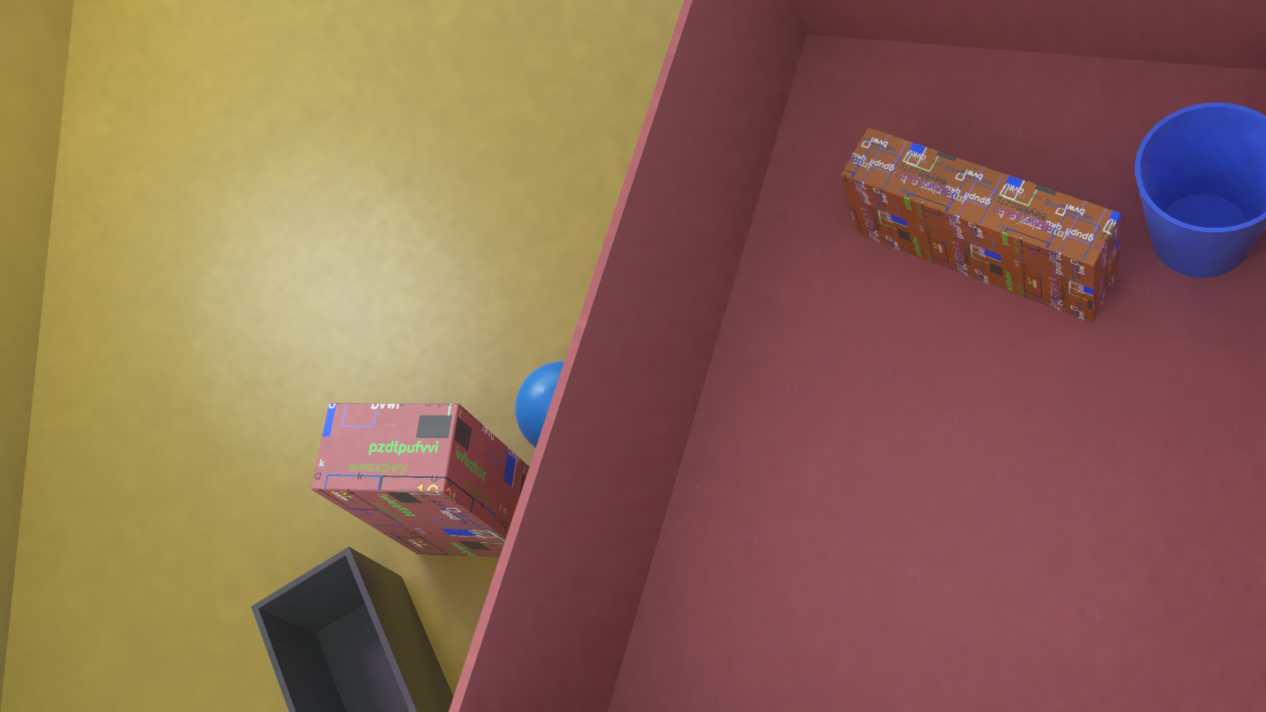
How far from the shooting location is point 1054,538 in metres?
0.849

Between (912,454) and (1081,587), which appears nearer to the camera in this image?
(1081,587)

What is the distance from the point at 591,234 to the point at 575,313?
66mm

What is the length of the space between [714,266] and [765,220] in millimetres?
80

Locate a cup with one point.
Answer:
(1204, 187)

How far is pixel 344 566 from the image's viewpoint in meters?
0.911

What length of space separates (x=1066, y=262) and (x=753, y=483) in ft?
0.818

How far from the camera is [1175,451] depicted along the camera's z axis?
84.9 cm

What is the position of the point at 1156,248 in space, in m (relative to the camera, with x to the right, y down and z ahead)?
(0.343, -0.070, 0.891)

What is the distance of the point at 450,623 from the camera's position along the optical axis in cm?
94.7

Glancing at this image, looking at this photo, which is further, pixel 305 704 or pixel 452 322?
pixel 452 322

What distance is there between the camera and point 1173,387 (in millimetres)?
865

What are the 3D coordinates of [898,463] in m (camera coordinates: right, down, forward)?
(0.175, 0.071, 0.897)

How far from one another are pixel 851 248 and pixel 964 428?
0.159 m

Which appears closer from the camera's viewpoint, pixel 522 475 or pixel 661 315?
pixel 661 315

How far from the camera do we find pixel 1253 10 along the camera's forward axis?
2.883ft

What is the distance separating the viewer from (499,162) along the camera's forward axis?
1.092 m

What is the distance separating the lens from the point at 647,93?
3.532 feet
